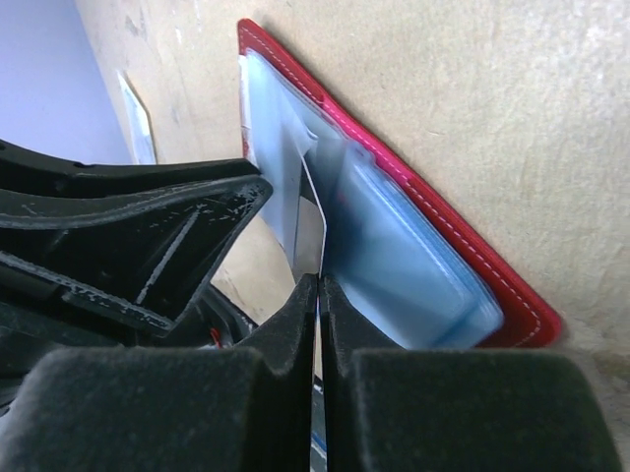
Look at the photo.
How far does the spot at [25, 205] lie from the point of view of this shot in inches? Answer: 5.3
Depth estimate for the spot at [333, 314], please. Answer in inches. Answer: 4.0
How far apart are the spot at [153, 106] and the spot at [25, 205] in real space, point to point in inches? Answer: 10.5
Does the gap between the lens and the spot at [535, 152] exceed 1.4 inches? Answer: Yes.
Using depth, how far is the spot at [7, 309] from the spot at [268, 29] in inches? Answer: 5.7
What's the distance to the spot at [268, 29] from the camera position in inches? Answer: 6.2
